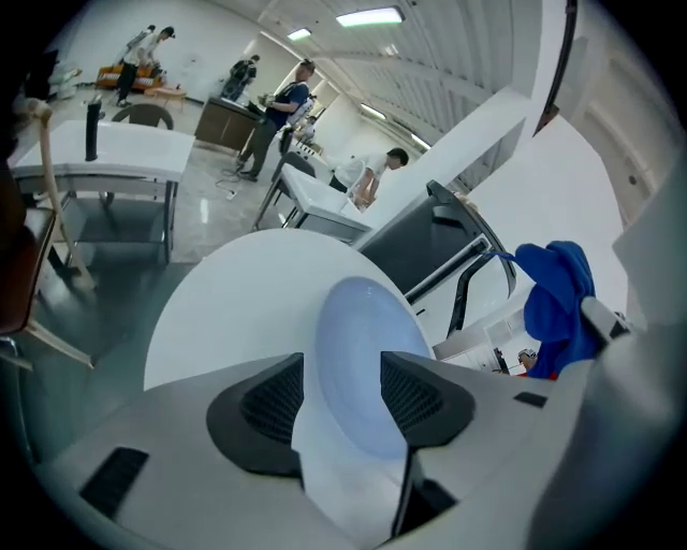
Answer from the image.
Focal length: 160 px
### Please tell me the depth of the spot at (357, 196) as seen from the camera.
roughly 167.0 centimeters

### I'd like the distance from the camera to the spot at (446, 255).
roughly 65.6 centimeters

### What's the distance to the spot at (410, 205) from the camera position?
roughly 112.4 centimeters

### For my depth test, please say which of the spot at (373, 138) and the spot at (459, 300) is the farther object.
the spot at (373, 138)

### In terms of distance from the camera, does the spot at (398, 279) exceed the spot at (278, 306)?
yes

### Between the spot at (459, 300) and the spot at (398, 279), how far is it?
roughly 30.8 centimeters

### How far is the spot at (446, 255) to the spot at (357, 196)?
roughly 130.5 centimeters

